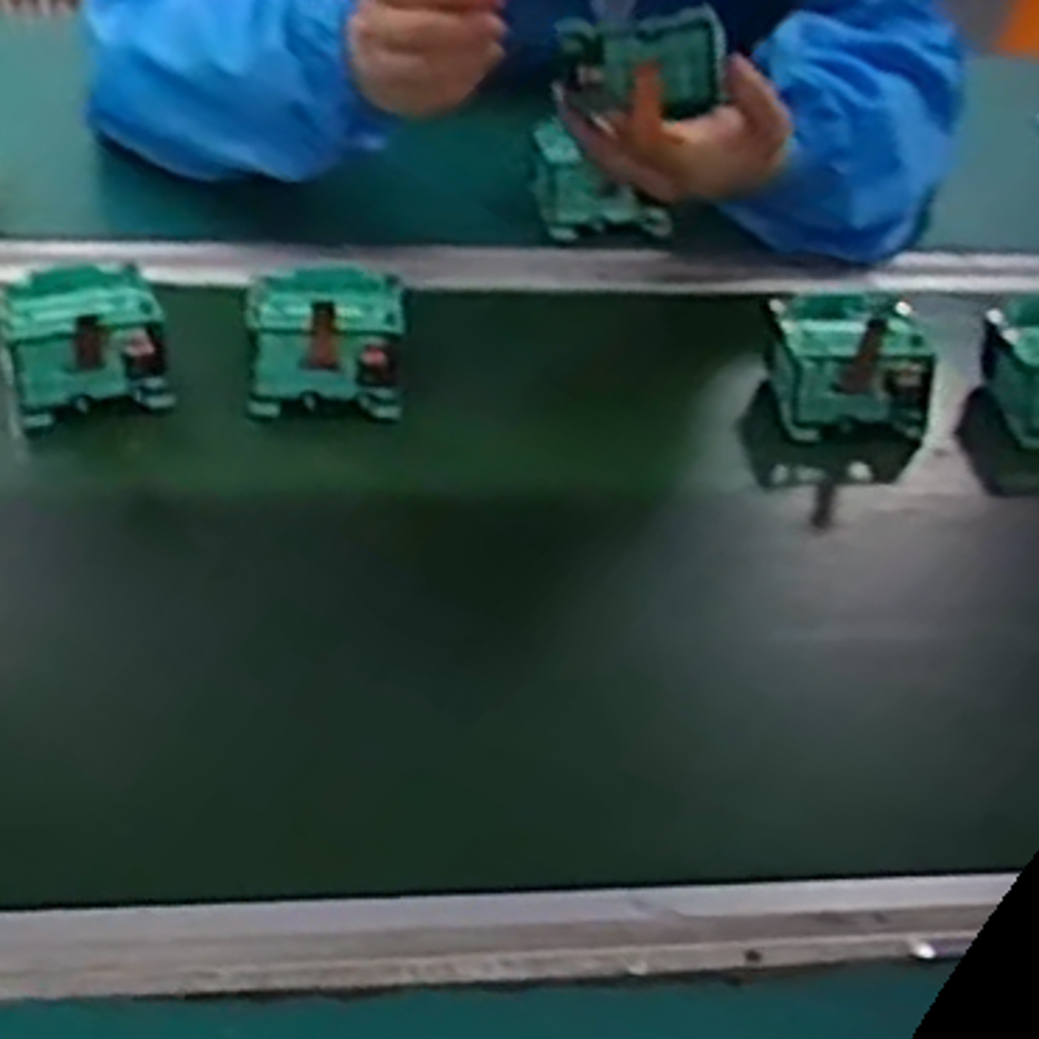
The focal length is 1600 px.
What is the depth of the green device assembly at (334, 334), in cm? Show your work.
Opposite edges: (245, 326), (405, 326)
Physical size ≈ 7.9 cm
Size in the image = 405 - 245 = 160 px
Depth = focal length * physical size / size in the image = 1600 * 7.9 / 160 = 79.0 cm
